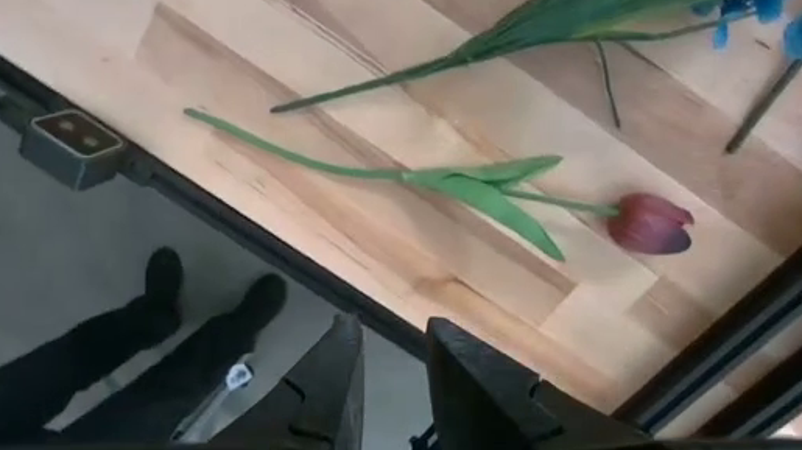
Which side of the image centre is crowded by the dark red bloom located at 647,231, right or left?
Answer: Right
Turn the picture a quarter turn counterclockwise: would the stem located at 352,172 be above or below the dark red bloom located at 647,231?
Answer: Below
